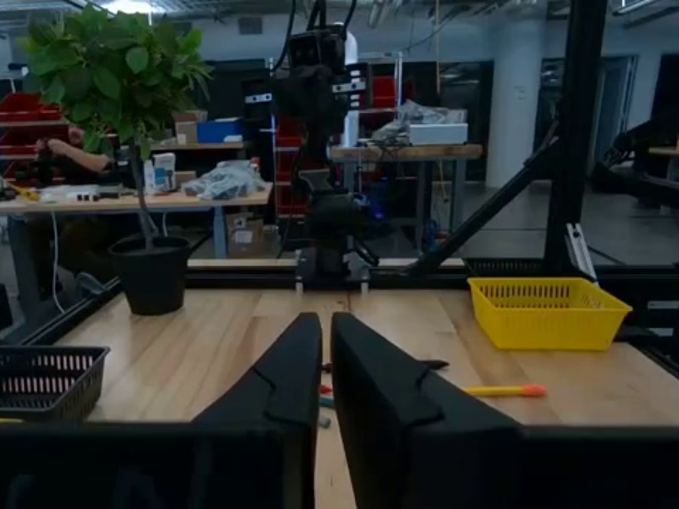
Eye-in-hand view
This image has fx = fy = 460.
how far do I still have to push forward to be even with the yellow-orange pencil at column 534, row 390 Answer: The yellow-orange pencil at column 534, row 390: 0.282 meters.
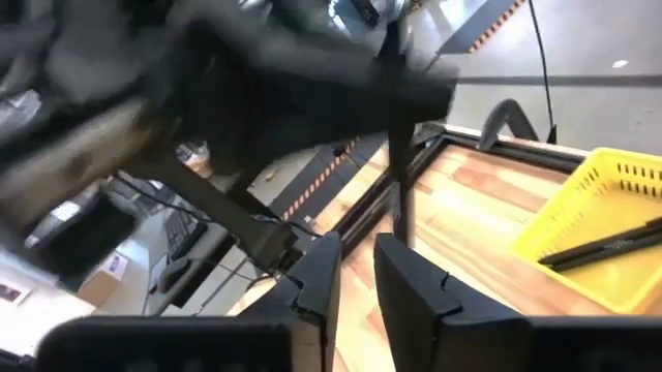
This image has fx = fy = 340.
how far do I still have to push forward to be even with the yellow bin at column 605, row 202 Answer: The yellow bin at column 605, row 202: 0.249 meters.
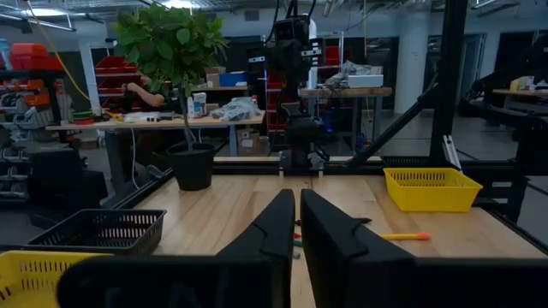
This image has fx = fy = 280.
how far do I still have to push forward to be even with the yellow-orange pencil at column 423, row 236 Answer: The yellow-orange pencil at column 423, row 236: 0.282 meters.
